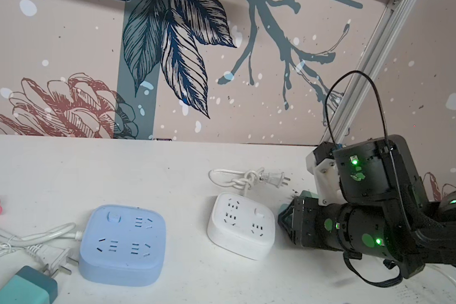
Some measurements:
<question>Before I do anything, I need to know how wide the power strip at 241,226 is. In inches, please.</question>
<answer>~3.9 inches.</answer>
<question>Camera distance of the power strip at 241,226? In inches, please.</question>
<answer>~16.3 inches.</answer>
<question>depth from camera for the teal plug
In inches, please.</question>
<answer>~10.3 inches.</answer>
